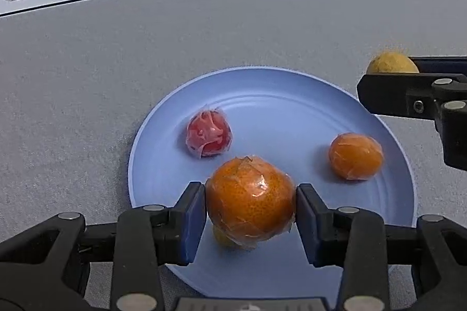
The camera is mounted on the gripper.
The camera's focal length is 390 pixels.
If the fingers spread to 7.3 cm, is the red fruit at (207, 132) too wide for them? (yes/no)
no

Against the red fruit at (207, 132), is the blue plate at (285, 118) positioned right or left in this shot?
right

